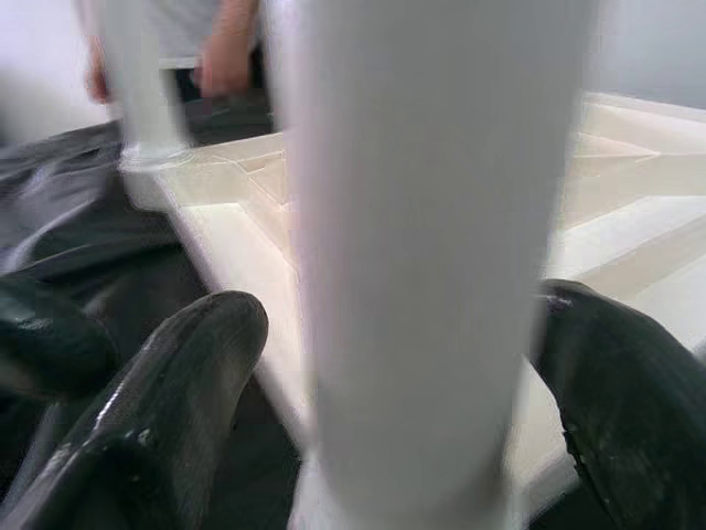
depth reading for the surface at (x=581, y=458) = 71mm
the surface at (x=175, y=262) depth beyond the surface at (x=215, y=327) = 204mm
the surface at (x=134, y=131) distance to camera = 299mm
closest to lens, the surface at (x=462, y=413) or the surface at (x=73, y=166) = the surface at (x=462, y=413)
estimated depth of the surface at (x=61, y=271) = 268mm
